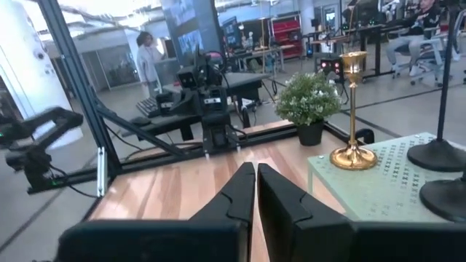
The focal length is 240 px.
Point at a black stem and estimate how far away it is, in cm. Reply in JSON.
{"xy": [444, 105], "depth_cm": 29.9}
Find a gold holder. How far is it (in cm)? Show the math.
Pixel: (352, 157)
Edge pixels: (353, 52), (353, 169)
Size in pixels = 169 - 52 = 117 px
Real size ≈ 16.0 cm
Distance from the camera = focal length × real size / size in pixels = 240 × 16.0 / 117 = 32.8 cm
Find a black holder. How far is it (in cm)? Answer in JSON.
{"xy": [434, 156], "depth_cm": 30.6}
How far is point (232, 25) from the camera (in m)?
4.240
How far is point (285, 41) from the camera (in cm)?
453.5
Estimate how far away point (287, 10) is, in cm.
438.8
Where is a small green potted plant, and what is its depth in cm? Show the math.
Pixel: (309, 102)
Edge pixels: (282, 91), (326, 117)
Size in pixels = √((326 - 282)² + (117 - 91)²) = 51 px
Real size ≈ 13.7 cm
Distance from the camera = focal length × real size / size in pixels = 240 × 13.7 / 51 = 64.5 cm
